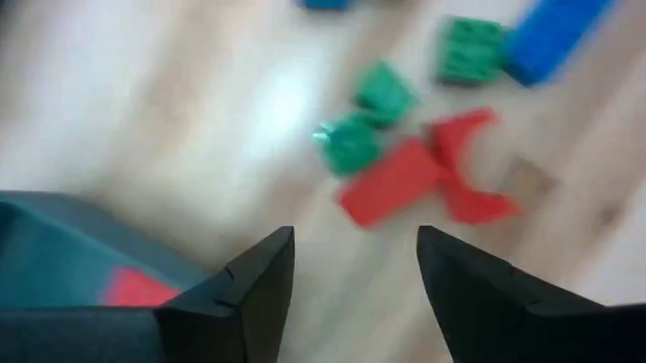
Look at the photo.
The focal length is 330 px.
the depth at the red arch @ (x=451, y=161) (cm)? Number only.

18.3

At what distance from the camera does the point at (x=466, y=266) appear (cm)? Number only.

7.4

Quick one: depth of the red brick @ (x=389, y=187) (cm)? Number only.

19.5

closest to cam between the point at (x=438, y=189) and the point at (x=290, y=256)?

point at (x=290, y=256)

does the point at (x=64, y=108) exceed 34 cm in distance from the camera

No.

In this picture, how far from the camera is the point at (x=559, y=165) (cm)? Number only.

20.3

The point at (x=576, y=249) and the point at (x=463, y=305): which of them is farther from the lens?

point at (x=576, y=249)

